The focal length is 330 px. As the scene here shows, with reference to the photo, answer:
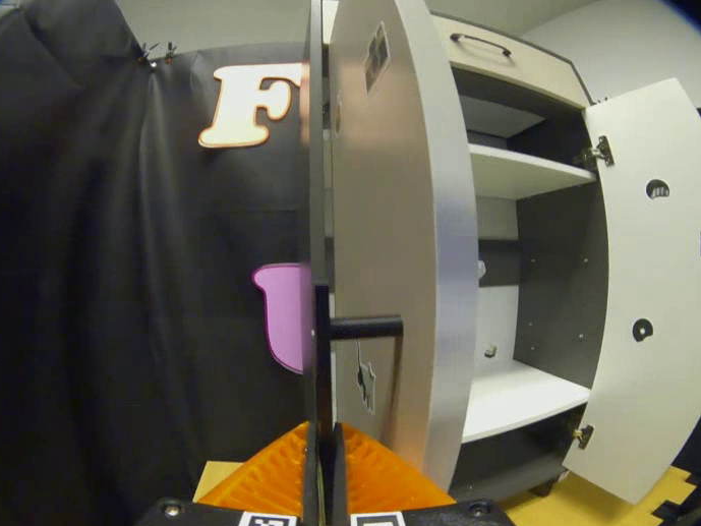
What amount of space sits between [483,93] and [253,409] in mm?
976

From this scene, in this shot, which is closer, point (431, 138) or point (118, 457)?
point (431, 138)

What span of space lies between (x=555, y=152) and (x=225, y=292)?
835mm

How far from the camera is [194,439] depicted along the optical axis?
0.726 metres

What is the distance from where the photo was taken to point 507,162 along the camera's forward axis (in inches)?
17.32

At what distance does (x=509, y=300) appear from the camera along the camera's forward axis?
0.705 m

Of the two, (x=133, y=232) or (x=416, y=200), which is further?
(x=133, y=232)

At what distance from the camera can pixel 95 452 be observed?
1.484 ft

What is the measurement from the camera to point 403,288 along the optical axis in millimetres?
127

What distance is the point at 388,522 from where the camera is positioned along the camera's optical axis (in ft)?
0.186

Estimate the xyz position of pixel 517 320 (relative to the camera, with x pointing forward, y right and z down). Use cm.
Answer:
(71.3, 41.2, 15.4)

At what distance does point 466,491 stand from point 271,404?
560 millimetres

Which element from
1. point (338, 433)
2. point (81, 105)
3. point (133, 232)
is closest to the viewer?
point (338, 433)

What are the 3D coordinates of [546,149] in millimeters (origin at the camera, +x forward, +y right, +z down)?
(561, 419, -278)

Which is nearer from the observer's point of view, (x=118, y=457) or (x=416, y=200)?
(x=416, y=200)

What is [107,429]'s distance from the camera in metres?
0.499

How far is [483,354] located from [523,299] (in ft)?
0.573

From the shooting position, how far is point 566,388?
47.8cm

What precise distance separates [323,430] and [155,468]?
35.26 inches

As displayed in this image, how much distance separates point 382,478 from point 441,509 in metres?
0.033

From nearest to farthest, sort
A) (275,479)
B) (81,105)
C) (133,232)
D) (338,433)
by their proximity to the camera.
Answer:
(275,479) → (338,433) → (81,105) → (133,232)

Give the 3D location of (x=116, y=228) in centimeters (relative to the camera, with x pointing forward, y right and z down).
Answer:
(63.6, -56.1, -10.5)

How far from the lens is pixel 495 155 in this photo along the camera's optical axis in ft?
1.369
